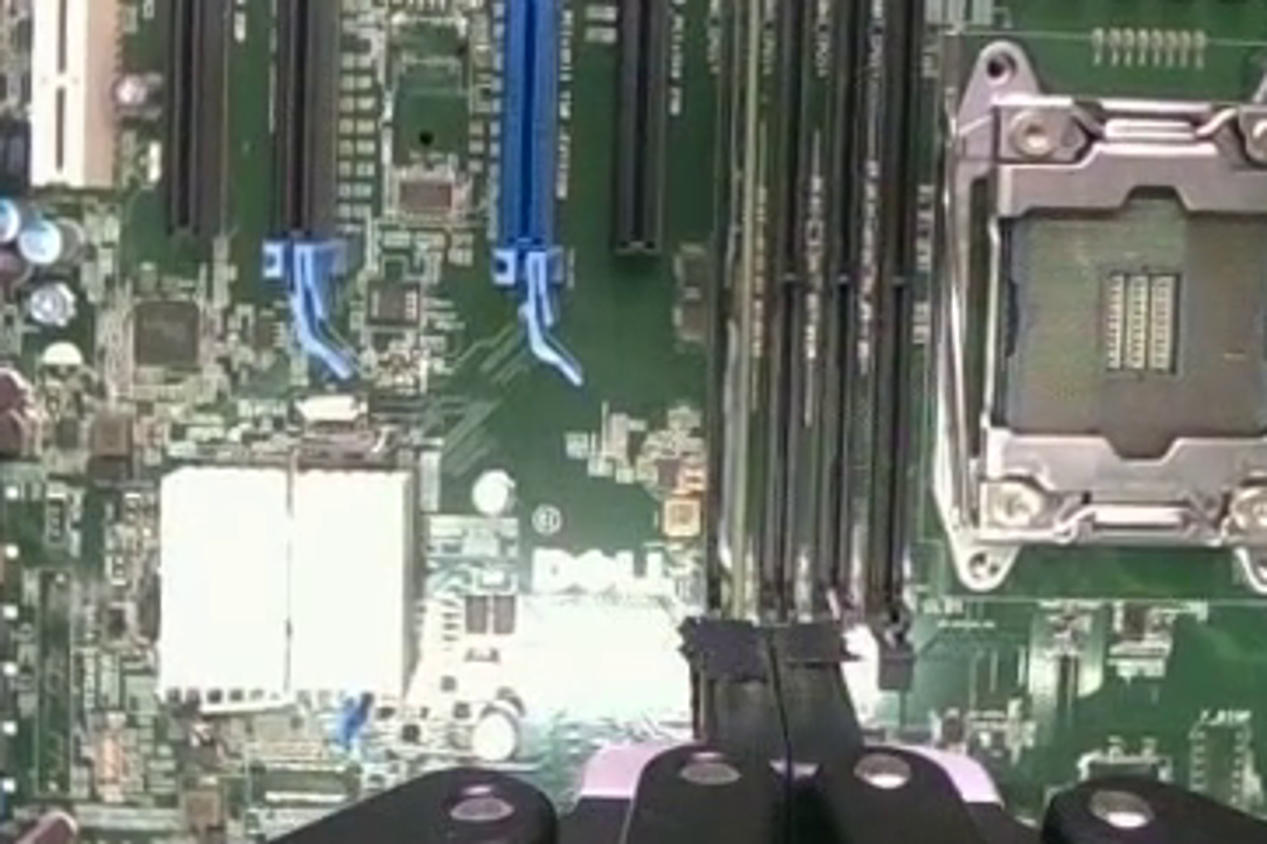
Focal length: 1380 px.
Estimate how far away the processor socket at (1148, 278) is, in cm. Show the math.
Actual span ≈ 8.3 cm
Endpoints: (1144, 544), (1152, 103)
Span in pixels = √((1152 - 1144)² + (544 - 103)²) = 441 px
Depth = focal length × actual span / span in pixels = 1380 × 8.3 / 441 = 26.0 cm
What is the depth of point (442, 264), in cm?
25.8
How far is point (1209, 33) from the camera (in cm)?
26.1
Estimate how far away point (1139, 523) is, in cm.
26.0
